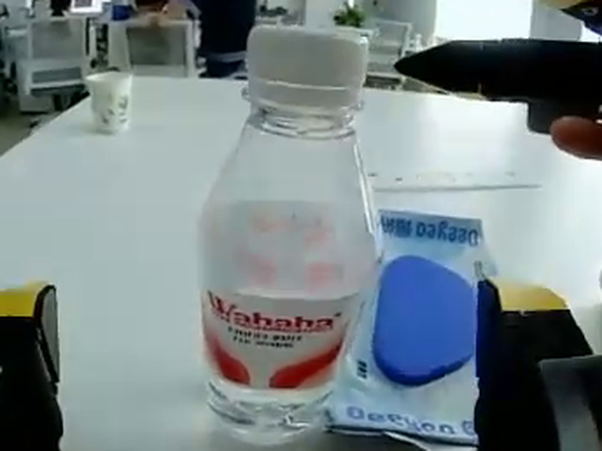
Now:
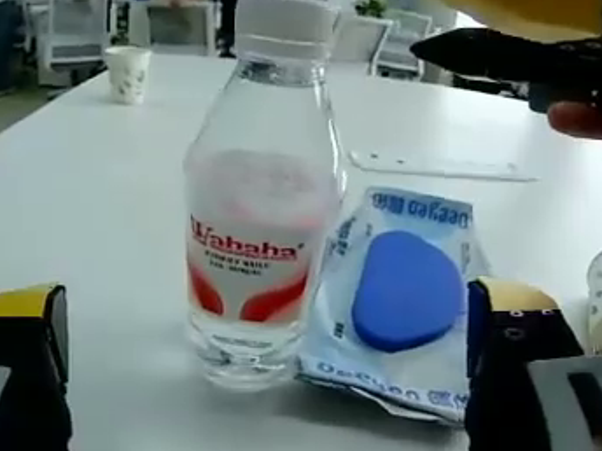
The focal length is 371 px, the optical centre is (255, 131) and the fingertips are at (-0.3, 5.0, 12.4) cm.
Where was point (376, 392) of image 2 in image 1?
[411, 433]
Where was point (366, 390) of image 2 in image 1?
[401, 433]
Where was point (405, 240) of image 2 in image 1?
[417, 264]
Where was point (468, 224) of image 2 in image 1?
[478, 241]
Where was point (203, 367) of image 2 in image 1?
[225, 424]
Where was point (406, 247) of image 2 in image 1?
[419, 272]
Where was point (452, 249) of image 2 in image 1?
[465, 269]
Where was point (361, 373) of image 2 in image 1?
[392, 414]
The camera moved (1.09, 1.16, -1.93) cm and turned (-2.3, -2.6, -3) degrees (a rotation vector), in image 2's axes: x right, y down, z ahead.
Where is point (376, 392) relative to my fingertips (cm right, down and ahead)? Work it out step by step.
Match in image 1: (411, 433)
Lens distortion: too large to triangulate
Estimated depth ≈ 13.5 cm
Right of the camera ≈ 5.7 cm
Down from the camera ≈ 12.3 cm
From the fingertips = (right, down, depth) − fingertips = (5.7, 12.3, 13.5) − (-0.3, 5.0, 12.4) = (6.0, 7.3, 1.1) cm
Between the fingers? no
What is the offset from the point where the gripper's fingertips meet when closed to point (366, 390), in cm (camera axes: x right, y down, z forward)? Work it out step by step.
Match in image 1: (401, 433)
Lens distortion: too large to triangulate
Estimated depth ≈ 13.6 cm
Right of the camera ≈ 5.2 cm
Down from the camera ≈ 12.1 cm
From the fingertips = (right, down, depth) − fingertips = (5.2, 12.1, 13.6) − (-0.3, 5.0, 12.4) = (5.5, 7.1, 1.2) cm
Between the fingers? no
